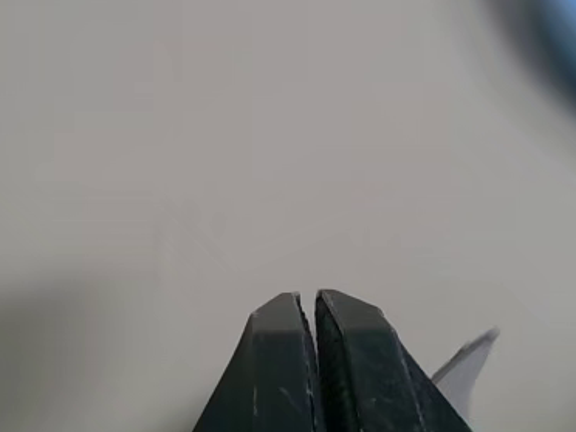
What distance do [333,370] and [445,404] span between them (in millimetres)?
13

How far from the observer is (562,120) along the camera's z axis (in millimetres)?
277

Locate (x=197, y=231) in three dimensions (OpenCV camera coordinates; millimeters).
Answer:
(-27, 5, 184)

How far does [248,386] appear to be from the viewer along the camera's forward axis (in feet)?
0.229

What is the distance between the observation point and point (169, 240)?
17.9cm

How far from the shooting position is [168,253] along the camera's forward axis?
176 mm

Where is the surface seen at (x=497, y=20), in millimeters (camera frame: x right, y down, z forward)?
(100, -93, 304)

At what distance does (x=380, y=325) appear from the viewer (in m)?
0.080

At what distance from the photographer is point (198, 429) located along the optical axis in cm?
6.7

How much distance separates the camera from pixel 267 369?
0.072 meters

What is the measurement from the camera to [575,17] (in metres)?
0.275

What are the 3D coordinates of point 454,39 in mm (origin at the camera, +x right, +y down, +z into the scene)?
(75, -79, 286)

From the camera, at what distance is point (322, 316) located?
8.6 centimetres
